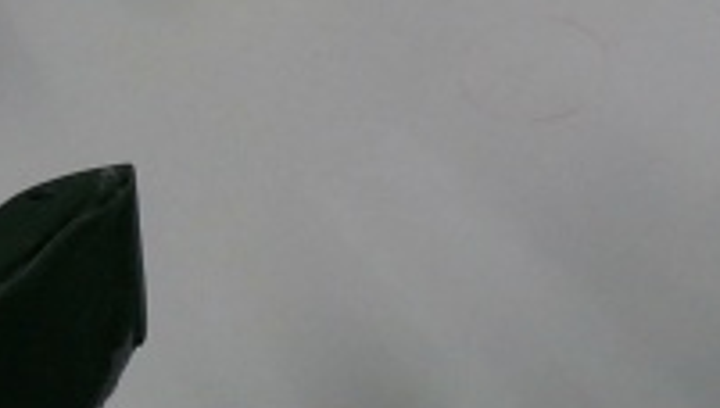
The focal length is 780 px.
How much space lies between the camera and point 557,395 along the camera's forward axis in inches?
5.98

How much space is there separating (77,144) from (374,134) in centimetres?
8.7

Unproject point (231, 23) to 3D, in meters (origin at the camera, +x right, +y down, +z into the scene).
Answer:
(-0.040, -0.057, 0.243)

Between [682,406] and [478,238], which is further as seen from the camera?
[478,238]

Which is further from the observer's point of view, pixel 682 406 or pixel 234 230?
pixel 234 230

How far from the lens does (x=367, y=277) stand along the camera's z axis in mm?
178

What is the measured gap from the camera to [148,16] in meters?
0.26

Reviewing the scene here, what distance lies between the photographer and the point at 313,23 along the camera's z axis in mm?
234

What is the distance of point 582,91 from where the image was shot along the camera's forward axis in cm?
19.3

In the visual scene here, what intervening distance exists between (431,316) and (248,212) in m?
0.06

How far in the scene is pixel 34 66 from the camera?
0.828 feet

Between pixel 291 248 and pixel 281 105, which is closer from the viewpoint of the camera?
pixel 291 248

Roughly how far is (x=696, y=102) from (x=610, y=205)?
3.7 centimetres

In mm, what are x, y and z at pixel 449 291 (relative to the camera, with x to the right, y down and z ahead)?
(20, 19, 171)

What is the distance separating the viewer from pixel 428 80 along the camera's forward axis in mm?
209

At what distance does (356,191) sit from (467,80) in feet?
0.14

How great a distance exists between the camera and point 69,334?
3.03 inches

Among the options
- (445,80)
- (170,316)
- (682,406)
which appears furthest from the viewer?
(445,80)

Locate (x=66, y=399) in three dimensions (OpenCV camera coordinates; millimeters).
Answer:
(-27, 18, 77)

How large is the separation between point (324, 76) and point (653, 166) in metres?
0.09

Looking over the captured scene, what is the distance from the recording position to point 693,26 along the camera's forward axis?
7.74 inches

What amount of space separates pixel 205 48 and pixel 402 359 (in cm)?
12.2

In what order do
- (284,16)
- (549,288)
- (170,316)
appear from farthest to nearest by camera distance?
(284,16), (170,316), (549,288)
